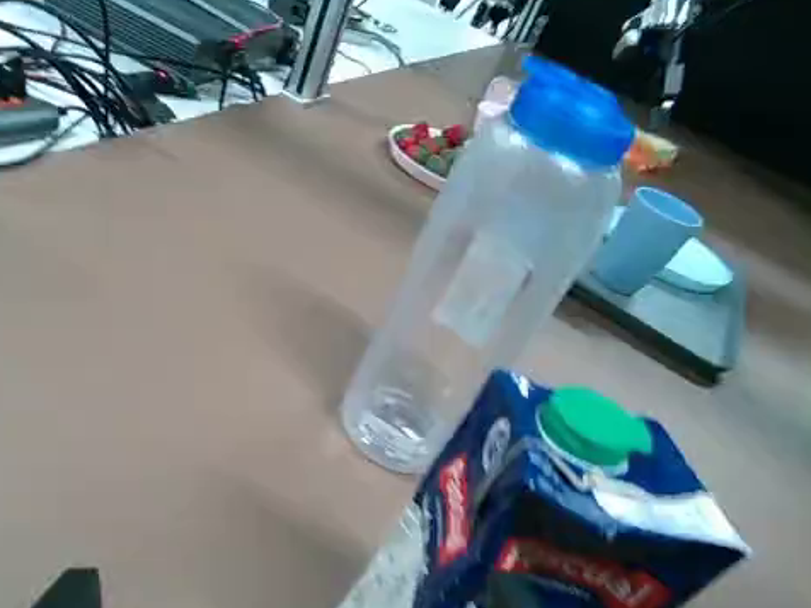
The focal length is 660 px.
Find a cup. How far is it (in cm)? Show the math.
Location: (658, 223)
Endpoints: (617, 292), (675, 197)
Size in pixels = sqrt((675 - 617)^2 + (292 - 197)^2) = 111 px
Physical size: about 12.0 cm
Depth = focal length * physical size / size in pixels = 660 * 12.0 / 111 = 71.4 cm
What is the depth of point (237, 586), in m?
0.348
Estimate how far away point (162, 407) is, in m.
0.422
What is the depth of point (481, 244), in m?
0.348
